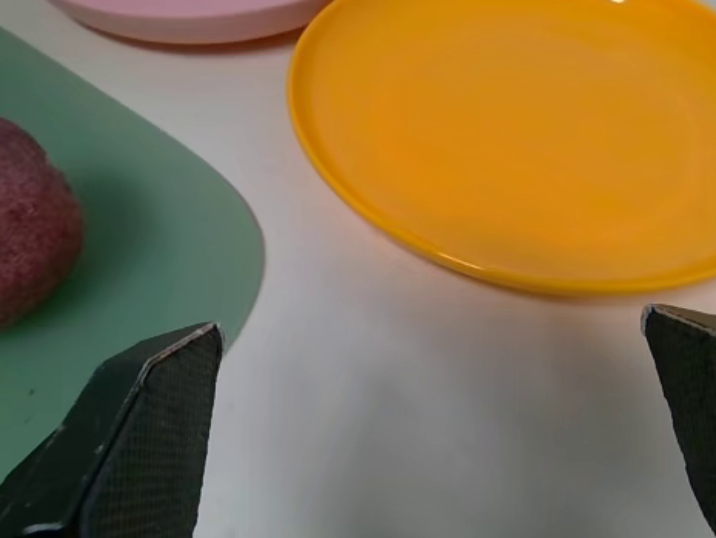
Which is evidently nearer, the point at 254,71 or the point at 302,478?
the point at 302,478

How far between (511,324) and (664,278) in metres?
0.052

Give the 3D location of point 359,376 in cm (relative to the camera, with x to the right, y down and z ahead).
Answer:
(0.1, 3.3, 18.4)

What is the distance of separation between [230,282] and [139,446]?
13.6 centimetres

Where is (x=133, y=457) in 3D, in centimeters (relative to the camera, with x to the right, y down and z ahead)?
(-2.5, 2.1, 6.6)

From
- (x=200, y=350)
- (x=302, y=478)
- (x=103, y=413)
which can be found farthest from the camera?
(x=302, y=478)

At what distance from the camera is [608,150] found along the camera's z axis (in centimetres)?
24.8

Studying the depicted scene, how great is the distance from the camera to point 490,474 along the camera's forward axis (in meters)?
0.164

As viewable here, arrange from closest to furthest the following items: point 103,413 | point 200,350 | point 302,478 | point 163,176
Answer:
point 103,413 < point 200,350 < point 302,478 < point 163,176

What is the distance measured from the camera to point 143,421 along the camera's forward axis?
0.069 metres

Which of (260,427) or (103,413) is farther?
(260,427)

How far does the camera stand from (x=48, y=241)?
16.3cm

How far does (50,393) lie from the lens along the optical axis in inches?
6.79

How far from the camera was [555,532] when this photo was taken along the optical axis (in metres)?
0.152

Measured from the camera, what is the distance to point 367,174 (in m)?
0.232

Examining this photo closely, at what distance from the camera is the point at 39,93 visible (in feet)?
0.875

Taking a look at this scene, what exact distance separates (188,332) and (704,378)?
75 millimetres

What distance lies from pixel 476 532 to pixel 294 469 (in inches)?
2.02

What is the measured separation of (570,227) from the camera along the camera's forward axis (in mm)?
220

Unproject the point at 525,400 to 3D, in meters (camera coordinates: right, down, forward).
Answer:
(0.050, 0.039, 0.179)

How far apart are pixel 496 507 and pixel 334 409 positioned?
5.3 centimetres

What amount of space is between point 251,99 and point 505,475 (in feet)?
0.612

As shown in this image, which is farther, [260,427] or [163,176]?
[163,176]
